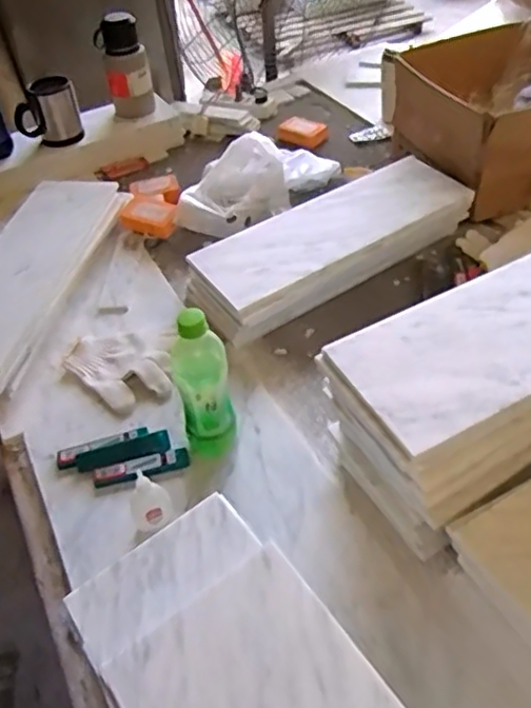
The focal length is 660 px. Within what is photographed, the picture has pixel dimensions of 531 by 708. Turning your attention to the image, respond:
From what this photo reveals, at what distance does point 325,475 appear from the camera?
809 mm

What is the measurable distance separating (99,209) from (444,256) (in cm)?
57.4

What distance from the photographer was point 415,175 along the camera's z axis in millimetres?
1061

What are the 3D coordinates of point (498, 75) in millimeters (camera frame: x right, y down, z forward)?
(452, -540, 1225)

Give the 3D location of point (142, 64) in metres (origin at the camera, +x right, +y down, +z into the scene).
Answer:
(-0.249, -0.587, 1.287)

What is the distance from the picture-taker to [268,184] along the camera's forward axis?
1.150 meters

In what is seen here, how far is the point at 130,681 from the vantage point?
49.3cm

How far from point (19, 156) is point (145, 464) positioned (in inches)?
29.88

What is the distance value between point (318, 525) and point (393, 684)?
0.528 feet

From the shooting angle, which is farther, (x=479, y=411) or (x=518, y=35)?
(x=518, y=35)

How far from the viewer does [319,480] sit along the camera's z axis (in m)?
0.804

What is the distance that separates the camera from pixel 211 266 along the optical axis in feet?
3.195

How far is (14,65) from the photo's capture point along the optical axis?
6.982ft

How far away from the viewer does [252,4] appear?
1.631 metres

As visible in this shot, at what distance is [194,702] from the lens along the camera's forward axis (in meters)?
0.482

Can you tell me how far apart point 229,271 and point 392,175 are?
33.1 cm

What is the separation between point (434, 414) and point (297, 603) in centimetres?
19.3

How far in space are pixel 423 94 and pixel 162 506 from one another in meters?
0.821

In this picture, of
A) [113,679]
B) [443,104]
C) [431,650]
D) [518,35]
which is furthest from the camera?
[518,35]

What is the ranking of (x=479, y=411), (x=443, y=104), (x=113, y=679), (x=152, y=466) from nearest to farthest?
(x=113, y=679), (x=479, y=411), (x=152, y=466), (x=443, y=104)

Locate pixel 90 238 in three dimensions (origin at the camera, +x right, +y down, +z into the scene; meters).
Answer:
(-0.281, -0.187, 1.050)

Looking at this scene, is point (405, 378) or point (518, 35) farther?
point (518, 35)
